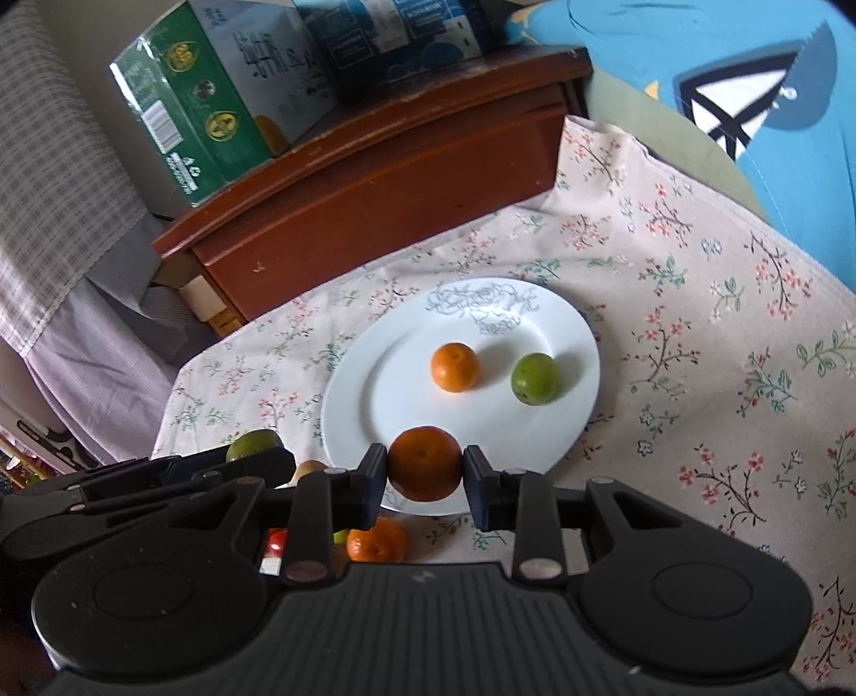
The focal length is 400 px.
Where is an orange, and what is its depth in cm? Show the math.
Position in the image: (456, 370)
Opposite edges: (452, 343), (459, 392)
Size in pixels = sqrt((459 - 452)^2 + (392 - 343)^2) = 49 px
True size: about 3.3 cm
Distance = focal length * true size / size in pixels = 400 * 3.3 / 49 = 26.9 cm
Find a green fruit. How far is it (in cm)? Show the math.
Position in the image: (536, 370)
Opposite edges: (535, 353), (535, 405)
Size in pixels = 405 - 353 = 52 px
True size: about 3.2 cm
Distance = focal length * true size / size in pixels = 400 * 3.2 / 52 = 24.6 cm
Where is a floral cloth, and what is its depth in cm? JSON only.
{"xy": [726, 407], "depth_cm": 18.6}
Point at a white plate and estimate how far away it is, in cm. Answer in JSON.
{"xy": [381, 392], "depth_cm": 30.2}
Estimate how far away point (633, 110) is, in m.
0.244
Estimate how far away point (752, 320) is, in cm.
18.6
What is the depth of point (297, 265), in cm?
41.3
